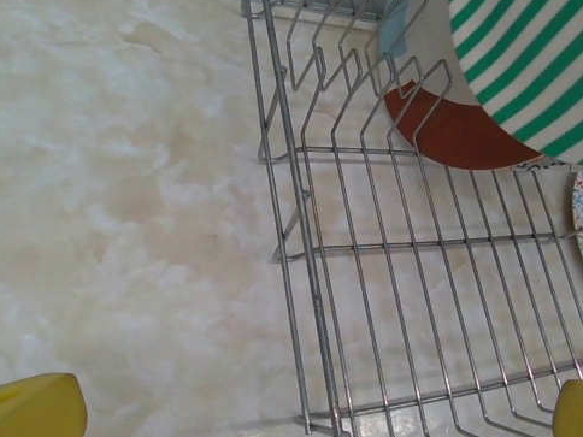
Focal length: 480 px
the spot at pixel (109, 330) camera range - 29 cm
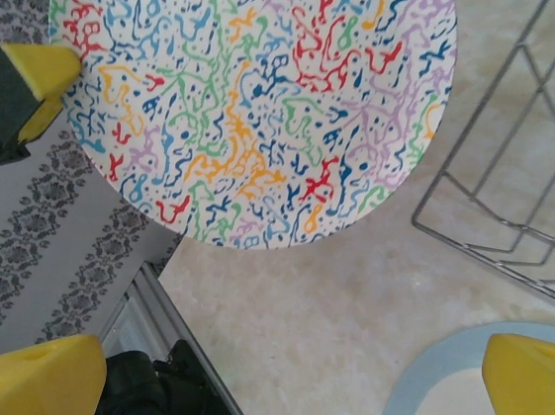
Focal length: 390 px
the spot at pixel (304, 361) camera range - 45 cm
